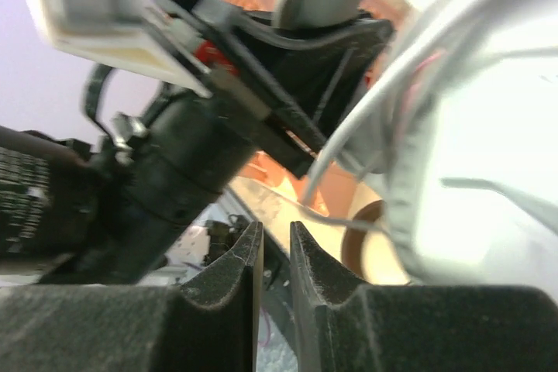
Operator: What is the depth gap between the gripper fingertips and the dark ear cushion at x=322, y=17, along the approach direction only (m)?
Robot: 0.084
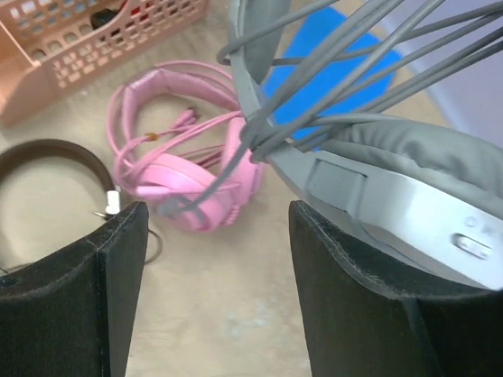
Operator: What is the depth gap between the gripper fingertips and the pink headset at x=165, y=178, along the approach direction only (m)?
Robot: 0.155
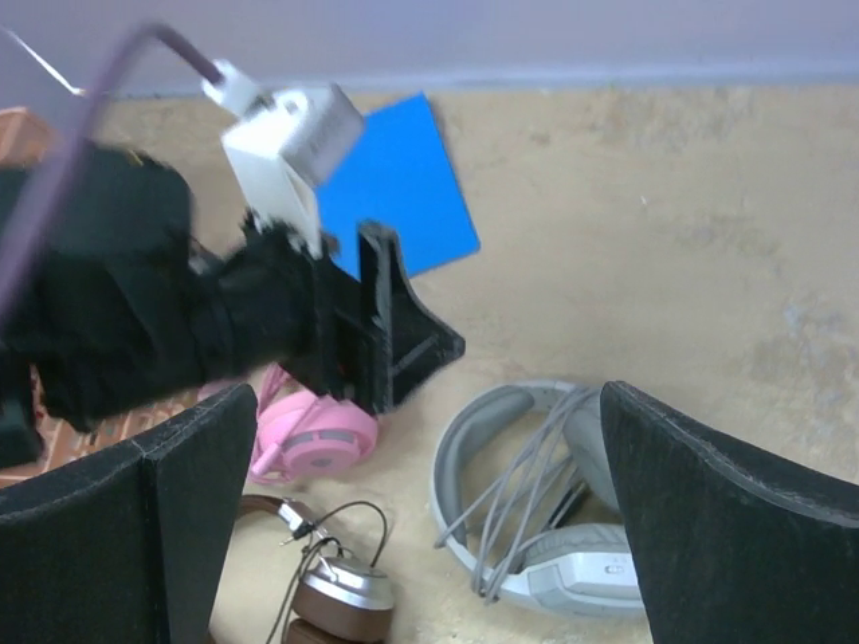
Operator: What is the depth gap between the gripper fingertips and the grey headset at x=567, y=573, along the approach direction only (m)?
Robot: 0.033
